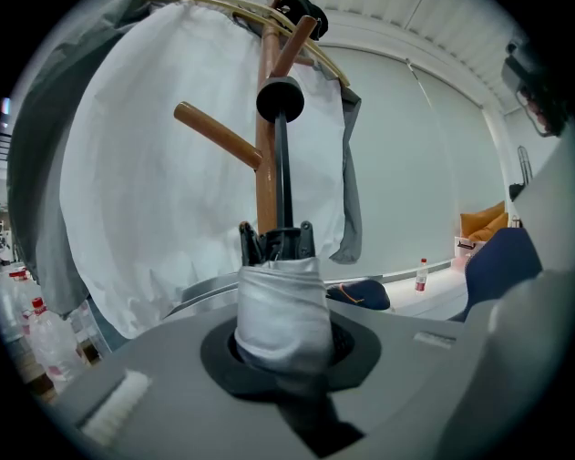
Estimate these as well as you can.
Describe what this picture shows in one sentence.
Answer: A fisheye view from a gripper shows a wooden stand with slanted pegs in front of hanging white and grey fabric, with plastic bottles and other items around an indoor room.
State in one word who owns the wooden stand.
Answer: Unknown
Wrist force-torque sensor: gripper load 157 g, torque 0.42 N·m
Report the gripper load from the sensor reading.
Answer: 157 g
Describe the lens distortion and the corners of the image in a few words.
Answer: Strong fisheye curvature with dark corners.
With the slanted peg seen at (220, 134) as zero, what's the depth of the spot at (315, 196), in cm?
Answer: 10.3
Need depth of the wooden coat rack pole seen at (264, 177) from the camera. In cm, please.
Answer: 12.4
